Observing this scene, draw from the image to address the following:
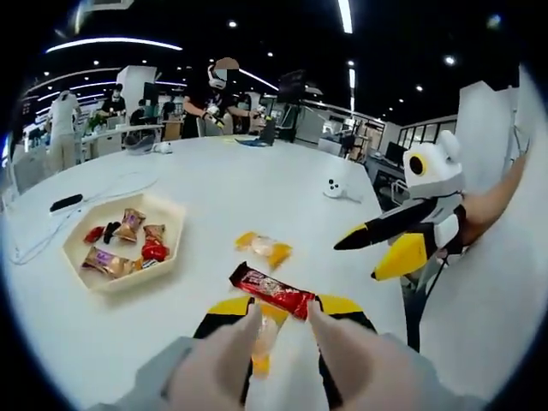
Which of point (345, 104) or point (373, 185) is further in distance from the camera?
point (345, 104)

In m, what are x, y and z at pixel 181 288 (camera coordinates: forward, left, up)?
(0.167, 0.110, -0.085)

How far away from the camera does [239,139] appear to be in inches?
47.67

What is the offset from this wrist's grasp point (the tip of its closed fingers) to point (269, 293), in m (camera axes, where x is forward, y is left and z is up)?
(0.055, 0.009, -0.036)

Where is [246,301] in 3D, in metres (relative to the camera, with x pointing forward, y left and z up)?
(0.096, 0.020, -0.053)

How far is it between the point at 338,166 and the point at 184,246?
98.6 cm

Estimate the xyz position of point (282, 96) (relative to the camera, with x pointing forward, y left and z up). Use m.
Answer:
(1.743, -0.018, 1.291)

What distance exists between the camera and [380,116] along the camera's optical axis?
16.862 feet

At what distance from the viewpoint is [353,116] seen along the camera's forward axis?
5273mm

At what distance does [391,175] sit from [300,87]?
1.945 m

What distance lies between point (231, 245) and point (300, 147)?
136.3cm

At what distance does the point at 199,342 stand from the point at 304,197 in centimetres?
43.9

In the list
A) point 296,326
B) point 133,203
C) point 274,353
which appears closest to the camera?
point 274,353

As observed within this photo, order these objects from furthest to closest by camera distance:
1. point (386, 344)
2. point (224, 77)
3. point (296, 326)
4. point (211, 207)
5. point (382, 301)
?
point (224, 77)
point (211, 207)
point (382, 301)
point (296, 326)
point (386, 344)

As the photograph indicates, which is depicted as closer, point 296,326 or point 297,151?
point 296,326

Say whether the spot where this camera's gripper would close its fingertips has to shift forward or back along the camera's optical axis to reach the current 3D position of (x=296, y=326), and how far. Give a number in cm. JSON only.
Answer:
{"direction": "forward", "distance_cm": 3.3}

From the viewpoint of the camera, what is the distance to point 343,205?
18.70 inches

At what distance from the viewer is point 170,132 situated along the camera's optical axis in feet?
11.702

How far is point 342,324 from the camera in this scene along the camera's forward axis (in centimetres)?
6.2

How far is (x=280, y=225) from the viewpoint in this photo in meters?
0.325

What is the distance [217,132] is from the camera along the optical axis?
1384 mm

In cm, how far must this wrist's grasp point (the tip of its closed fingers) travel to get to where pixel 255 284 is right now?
7.1

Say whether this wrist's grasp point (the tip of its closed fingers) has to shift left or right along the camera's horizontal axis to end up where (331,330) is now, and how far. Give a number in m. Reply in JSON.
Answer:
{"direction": "right", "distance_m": 0.025}

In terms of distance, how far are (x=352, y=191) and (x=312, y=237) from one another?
11.24 inches

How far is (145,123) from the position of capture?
2.582 metres

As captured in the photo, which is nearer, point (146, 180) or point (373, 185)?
point (146, 180)

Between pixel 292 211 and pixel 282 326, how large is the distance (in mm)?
260
